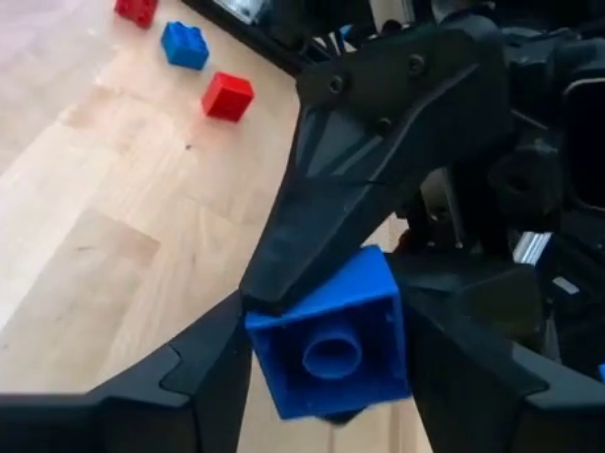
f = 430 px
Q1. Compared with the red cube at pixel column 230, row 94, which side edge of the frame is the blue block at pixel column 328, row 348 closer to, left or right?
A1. Right

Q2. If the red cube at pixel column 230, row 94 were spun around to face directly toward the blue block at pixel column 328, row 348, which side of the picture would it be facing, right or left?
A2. Right

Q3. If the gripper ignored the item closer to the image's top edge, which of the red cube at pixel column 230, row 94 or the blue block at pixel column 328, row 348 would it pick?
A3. The blue block

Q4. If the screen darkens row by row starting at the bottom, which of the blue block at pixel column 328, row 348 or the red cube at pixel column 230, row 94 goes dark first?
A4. The blue block

